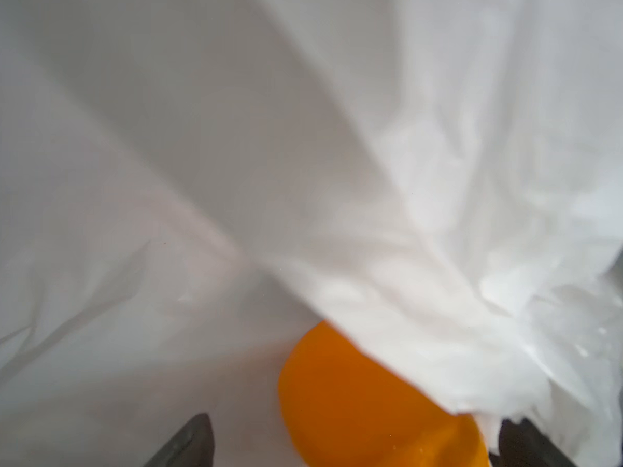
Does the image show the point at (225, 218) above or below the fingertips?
Above.
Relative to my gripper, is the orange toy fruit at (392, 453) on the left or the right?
Right.
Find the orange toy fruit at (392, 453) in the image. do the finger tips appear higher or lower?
Higher.
